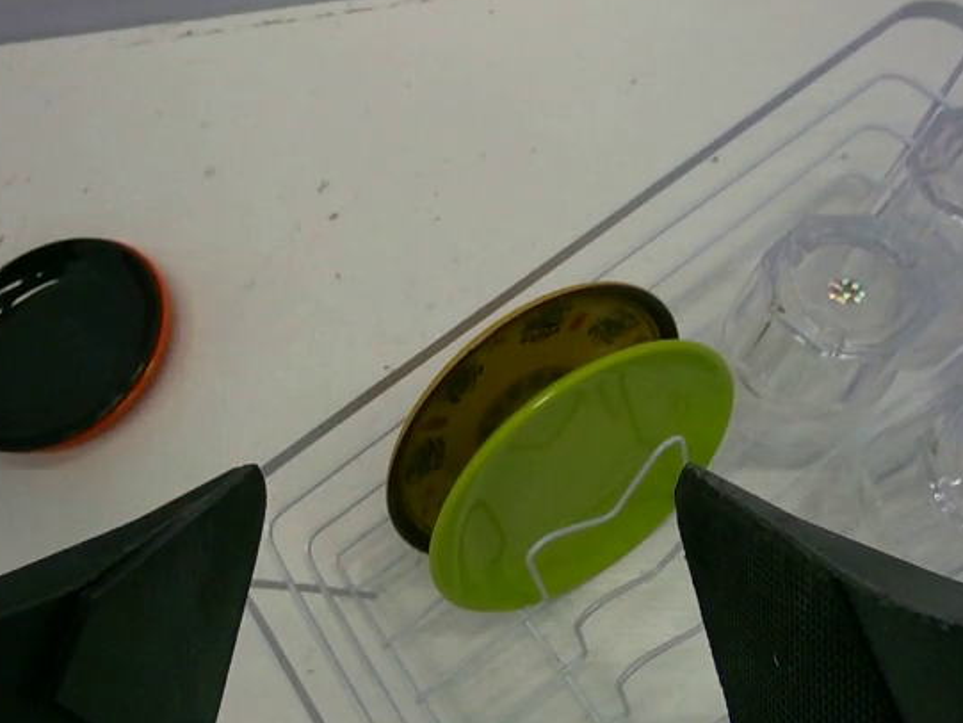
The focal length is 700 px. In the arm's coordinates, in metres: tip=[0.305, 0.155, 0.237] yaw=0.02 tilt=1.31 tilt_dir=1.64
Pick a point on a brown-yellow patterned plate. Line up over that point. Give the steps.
Brown-yellow patterned plate: at (582, 324)
Going straight down, the gripper lands at: (547, 591)
Offset right in the picture ≈ 0.026 m
Offset up in the picture ≈ 0.099 m
Picture right, in the arm's axes = (cos(yaw), sin(yaw)) = (cos(0.02), sin(0.02)) = (1.000, 0.020)
Picture up, in the arm's axes = (-sin(yaw), cos(yaw)) = (-0.020, 1.000)
Move = offset right × picture right + offset up × picture up = 0.026 × (1.000, 0.020) + 0.099 × (-0.020, 1.000) = (0.024, 0.100) m
Goal = tip + move = (0.305, 0.155) + (0.024, 0.100) = (0.329, 0.255) m
Distance to move = √(0.024² + 0.100²) = 0.103 m
Already lined up (within 0.02 m)? 0.103 ≥ 0.02, so no
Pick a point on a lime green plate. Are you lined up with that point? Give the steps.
Lime green plate: at (554, 469)
Going straight down, the gripper lands at: (547, 591)
Offset right in the picture ≈ 0.011 m
Offset up in the picture ≈ 0.038 m
Picture right, in the arm's axes = (cos(yaw), sin(yaw)) = (cos(0.02), sin(0.02)) = (1.000, 0.020)
Picture up, in the arm's axes = (-sin(yaw), cos(yaw)) = (-0.020, 1.000)
Move = offset right × picture right + offset up × picture up = 0.011 × (1.000, 0.020) + 0.038 × (-0.020, 1.000) = (0.010, 0.038) m
Goal = tip + move = (0.305, 0.155) + (0.010, 0.038) = (0.315, 0.193) m
Distance to move = √(0.010² + 0.038²) = 0.039 m
Lined up (within 0.02 m)? 0.039 ≥ 0.02, so no
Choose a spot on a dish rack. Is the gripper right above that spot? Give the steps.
Dish rack: at (586, 691)
Going straight down, the gripper lands at: (547, 591)
Offset right in the picture ≈ 0.014 m
Offset up in the picture ≈ -0.041 m
Picture right, in the arm's axes = (cos(yaw), sin(yaw)) = (cos(0.02), sin(0.02)) = (1.000, 0.020)
Picture up, in the arm's axes = (-sin(yaw), cos(yaw)) = (-0.020, 1.000)
Move = offset right × picture right + offset up × picture up = 0.014 × (1.000, 0.020) + (-0.041) × (-0.020, 1.000) = (0.015, -0.041) m
Goal = tip + move = (0.305, 0.155) + (0.015, -0.041) = (0.320, 0.114) m
Distance to move = √(0.015² + (-0.041)²) = 0.044 m
Lined up (within 0.02 m)? 0.044 ≥ 0.02, so no
